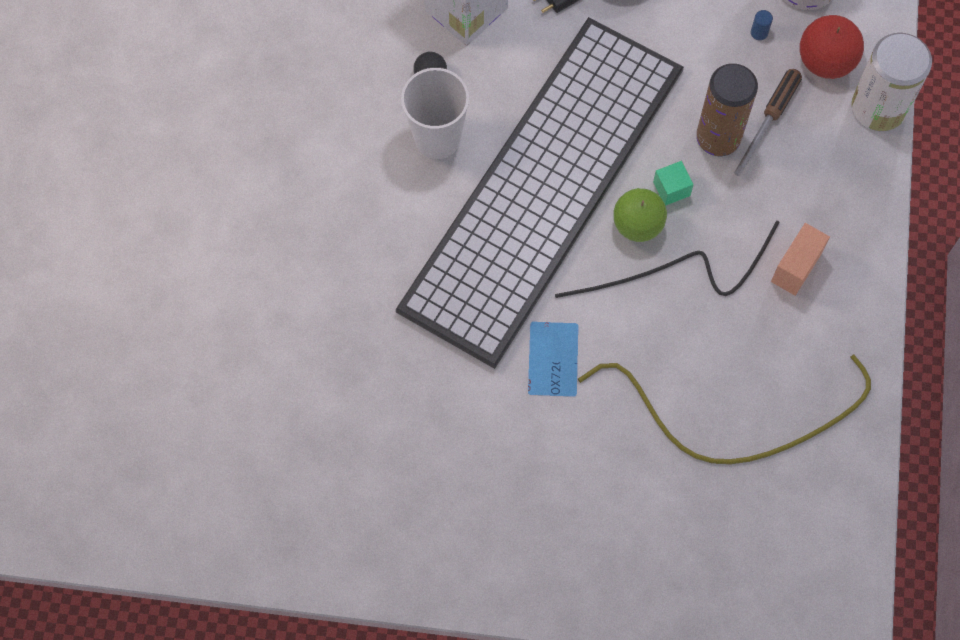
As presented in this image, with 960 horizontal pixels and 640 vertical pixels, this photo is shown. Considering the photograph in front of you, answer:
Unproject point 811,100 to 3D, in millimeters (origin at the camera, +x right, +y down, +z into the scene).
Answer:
(390, -259, 1972)

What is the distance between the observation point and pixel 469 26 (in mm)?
1962

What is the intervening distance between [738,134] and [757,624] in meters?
0.55

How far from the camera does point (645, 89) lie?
77.14 inches

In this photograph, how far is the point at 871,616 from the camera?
5.794ft

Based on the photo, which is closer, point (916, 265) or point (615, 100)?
point (615, 100)

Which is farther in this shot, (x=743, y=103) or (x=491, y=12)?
(x=491, y=12)

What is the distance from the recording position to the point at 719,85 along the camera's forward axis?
1.83 metres

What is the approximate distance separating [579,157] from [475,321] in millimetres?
234

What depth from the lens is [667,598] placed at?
177.4cm

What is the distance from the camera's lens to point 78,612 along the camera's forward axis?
2691mm

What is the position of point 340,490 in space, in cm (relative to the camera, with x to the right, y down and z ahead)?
(-15.1, 18.5, 181.5)

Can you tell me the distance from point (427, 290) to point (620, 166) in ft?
0.88

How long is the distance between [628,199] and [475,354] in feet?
0.80

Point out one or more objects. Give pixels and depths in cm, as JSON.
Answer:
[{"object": "screwdriver", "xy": [773, 111], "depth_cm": 194.6}]

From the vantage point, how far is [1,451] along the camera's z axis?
183.2 centimetres

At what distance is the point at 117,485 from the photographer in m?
1.82
